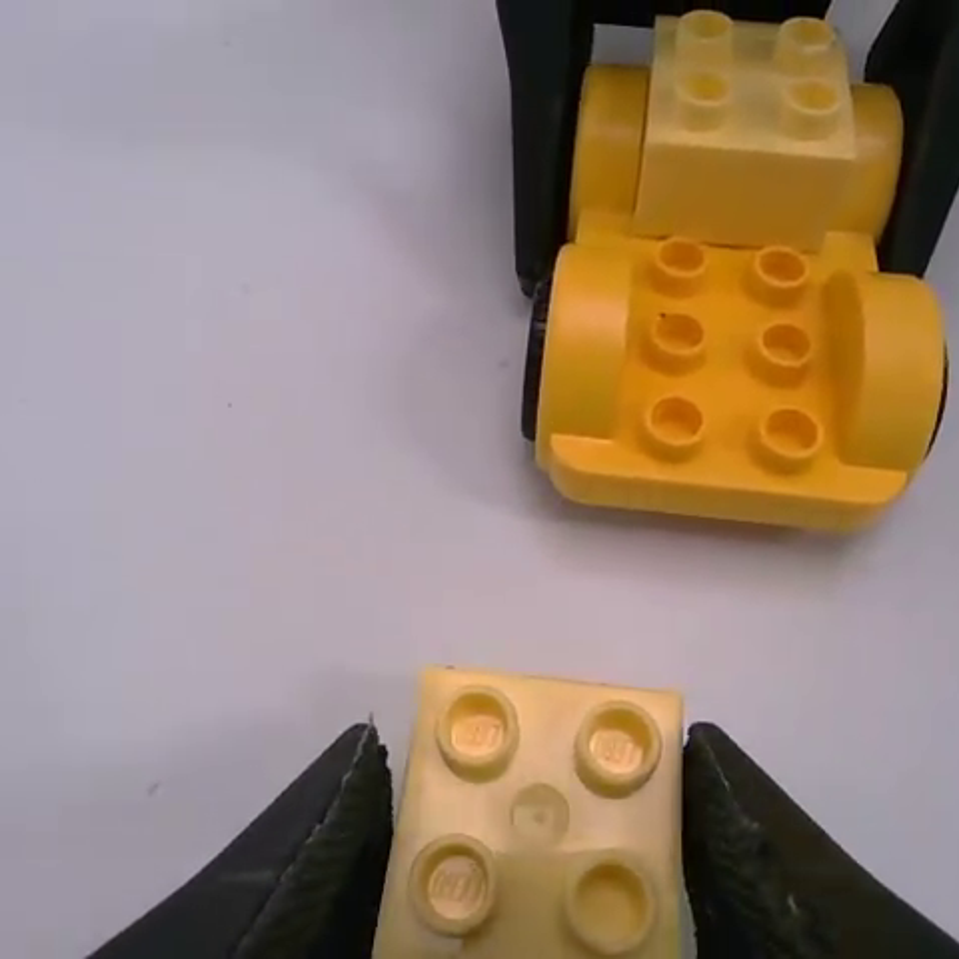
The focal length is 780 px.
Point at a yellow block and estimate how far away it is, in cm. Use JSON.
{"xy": [538, 828], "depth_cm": 8.5}
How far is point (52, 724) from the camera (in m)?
0.113
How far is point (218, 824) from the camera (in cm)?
10.6
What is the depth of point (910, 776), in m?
0.110
